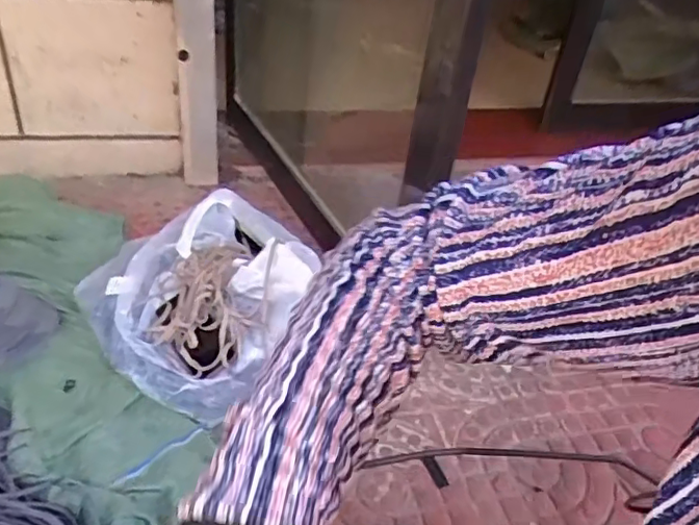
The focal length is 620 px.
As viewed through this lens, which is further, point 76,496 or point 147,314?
point 147,314

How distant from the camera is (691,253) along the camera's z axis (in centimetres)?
21.4

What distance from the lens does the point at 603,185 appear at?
244mm

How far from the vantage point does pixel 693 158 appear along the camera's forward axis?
21.6 cm

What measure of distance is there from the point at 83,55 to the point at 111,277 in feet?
1.775

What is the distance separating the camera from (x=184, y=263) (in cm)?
110.7

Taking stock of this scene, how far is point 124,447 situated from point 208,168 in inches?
32.41

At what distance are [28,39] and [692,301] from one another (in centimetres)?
142.3

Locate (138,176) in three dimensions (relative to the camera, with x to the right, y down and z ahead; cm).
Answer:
(-51.8, -21.1, 152.1)

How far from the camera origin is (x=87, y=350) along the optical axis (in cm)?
111.2

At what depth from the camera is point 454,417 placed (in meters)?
1.041

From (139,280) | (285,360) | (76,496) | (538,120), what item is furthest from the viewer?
(538,120)

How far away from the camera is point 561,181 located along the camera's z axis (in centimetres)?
26.2

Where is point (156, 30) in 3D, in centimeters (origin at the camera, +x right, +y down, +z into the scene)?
(-40.4, -48.4, 129.5)

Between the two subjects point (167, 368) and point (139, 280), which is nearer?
point (167, 368)

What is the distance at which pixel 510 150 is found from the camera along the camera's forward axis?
74.09 inches

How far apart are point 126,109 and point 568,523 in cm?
126.2

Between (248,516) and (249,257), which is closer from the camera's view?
(248,516)

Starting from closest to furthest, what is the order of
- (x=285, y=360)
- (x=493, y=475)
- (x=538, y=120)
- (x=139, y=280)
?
1. (x=285, y=360)
2. (x=493, y=475)
3. (x=139, y=280)
4. (x=538, y=120)

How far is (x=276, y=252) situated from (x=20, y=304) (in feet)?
1.530

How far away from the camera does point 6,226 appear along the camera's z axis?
1280mm

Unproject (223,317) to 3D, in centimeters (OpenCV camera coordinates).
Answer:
(-21.2, 9.2, 103.9)

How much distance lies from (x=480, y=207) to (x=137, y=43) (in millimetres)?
1239
